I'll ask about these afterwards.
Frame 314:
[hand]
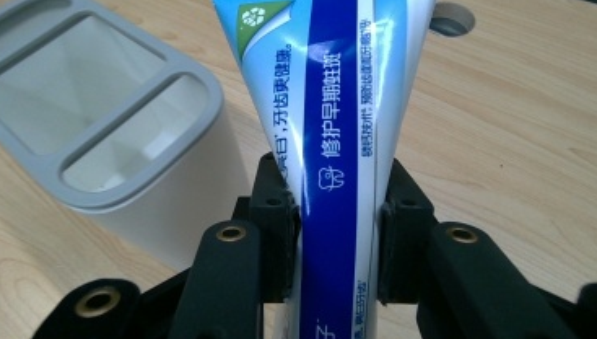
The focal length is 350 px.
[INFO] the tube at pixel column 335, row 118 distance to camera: 0.08 meters
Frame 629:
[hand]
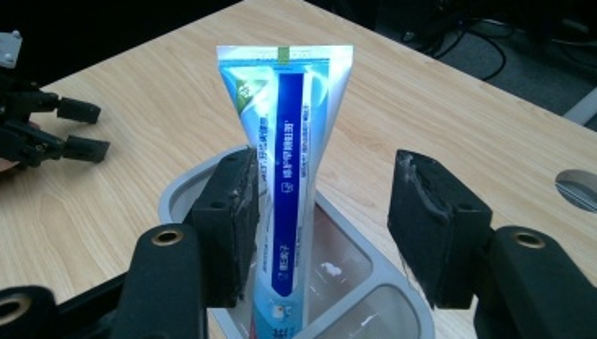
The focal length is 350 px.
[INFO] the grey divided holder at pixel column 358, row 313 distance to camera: 0.17 meters
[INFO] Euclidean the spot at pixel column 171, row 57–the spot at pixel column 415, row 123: 0.34 meters
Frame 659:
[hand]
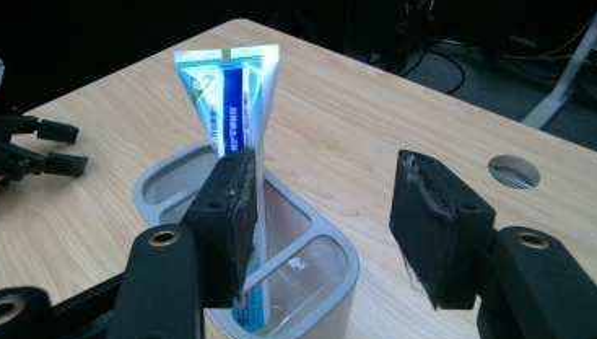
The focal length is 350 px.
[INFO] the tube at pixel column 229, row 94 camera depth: 0.19 meters
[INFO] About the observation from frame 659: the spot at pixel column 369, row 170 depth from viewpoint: 0.38 meters
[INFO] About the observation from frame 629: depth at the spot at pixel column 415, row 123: 0.39 meters
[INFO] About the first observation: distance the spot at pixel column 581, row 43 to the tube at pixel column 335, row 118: 0.33 meters
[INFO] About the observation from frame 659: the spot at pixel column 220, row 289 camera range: 0.08 meters
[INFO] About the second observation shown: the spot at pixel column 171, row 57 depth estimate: 0.49 meters
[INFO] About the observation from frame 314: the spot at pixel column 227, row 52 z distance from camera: 0.32 meters
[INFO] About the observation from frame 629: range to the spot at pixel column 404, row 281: 0.16 meters
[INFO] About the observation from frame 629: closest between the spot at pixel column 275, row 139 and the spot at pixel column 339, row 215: The spot at pixel column 275, row 139
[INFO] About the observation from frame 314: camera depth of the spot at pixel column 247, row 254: 0.07 meters
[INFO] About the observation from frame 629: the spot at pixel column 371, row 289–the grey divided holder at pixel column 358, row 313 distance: 0.02 meters
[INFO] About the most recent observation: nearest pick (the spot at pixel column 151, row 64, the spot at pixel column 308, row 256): The spot at pixel column 308, row 256
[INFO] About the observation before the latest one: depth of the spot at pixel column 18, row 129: 0.31 meters
